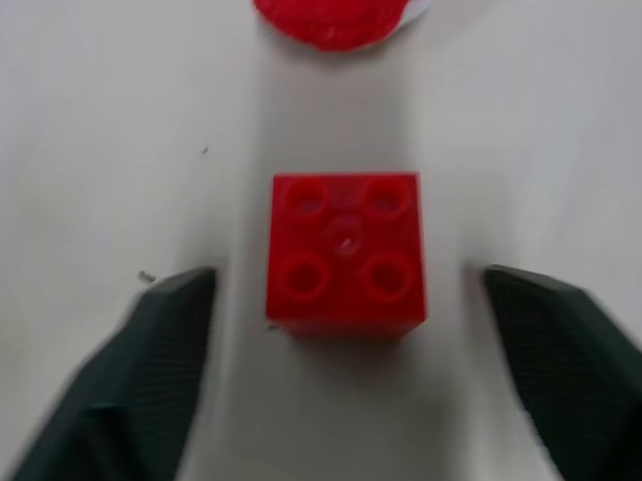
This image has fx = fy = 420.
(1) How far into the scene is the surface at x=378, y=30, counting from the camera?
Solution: Close to 11.8 cm.
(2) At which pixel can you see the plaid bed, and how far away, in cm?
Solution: I can't find the plaid bed in this picture.
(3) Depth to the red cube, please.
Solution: Maybe 8.1 cm.
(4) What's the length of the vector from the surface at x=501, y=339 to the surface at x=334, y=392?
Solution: Best guess: 3.9 cm.
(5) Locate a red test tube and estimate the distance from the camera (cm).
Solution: I'd need a view that shows the red test tube, and this one doesn't.
